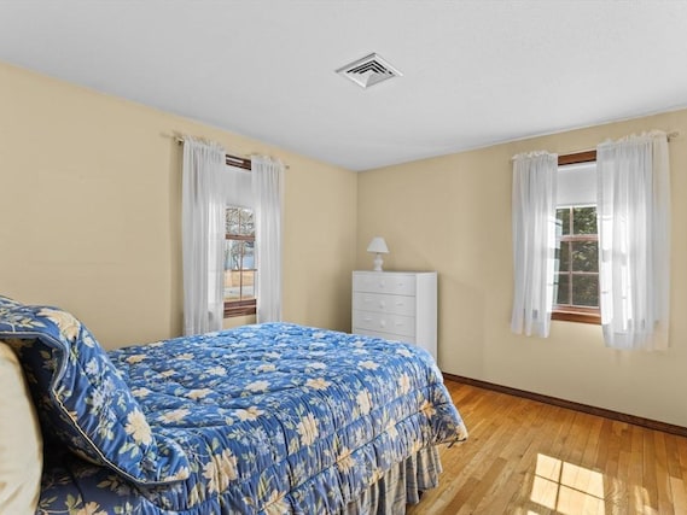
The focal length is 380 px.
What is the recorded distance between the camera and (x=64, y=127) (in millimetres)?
2592

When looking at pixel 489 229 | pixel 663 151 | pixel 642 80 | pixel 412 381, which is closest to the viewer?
pixel 412 381

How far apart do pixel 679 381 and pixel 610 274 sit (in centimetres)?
92

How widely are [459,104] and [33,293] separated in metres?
3.30

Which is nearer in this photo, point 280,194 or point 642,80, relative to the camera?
point 642,80

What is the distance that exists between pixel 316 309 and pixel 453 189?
6.82ft

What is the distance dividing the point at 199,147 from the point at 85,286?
4.72ft

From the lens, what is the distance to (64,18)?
1.91 m

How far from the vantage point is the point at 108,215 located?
110 inches

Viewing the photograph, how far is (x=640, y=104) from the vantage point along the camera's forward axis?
2863mm

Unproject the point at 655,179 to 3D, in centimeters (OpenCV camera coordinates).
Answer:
(242, -61, 296)

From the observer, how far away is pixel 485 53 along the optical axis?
2.19 metres

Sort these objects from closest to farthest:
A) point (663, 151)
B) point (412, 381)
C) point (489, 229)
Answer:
point (412, 381)
point (663, 151)
point (489, 229)

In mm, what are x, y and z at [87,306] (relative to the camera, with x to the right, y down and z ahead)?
(-1853, 359, 2689)

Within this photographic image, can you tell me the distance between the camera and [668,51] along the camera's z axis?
215cm

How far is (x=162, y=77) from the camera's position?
8.25ft

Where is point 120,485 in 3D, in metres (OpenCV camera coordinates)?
(-0.59, 0.60, 0.98)

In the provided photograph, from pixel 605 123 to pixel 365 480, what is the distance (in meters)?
3.39

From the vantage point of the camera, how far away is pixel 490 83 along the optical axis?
101 inches

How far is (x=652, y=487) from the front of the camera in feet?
7.16

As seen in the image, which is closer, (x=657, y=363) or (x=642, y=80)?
(x=642, y=80)

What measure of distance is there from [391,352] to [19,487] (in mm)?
1676
